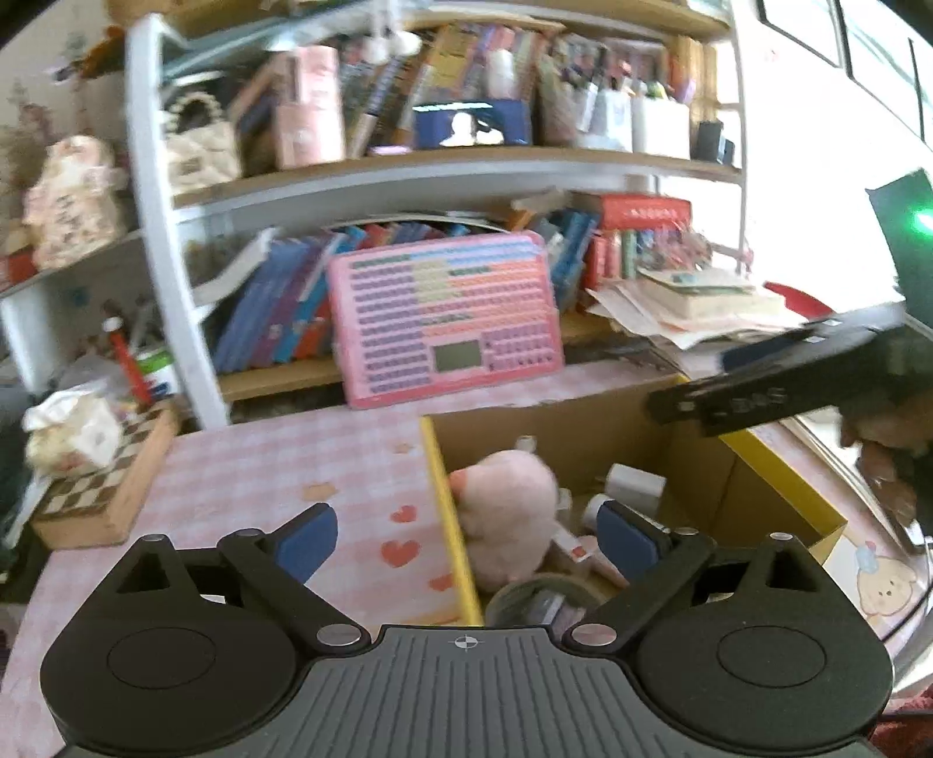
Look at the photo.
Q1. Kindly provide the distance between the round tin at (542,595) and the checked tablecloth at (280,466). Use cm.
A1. My estimate is 35 cm.

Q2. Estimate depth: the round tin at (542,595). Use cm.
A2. That's 28 cm.

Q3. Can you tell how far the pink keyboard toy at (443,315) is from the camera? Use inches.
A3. I'd estimate 24 in.

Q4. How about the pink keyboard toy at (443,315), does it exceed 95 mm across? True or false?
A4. True.

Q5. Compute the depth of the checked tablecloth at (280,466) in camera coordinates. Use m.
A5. It's about 0.49 m away.

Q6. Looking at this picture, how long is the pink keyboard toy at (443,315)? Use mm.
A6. Roughly 327 mm.

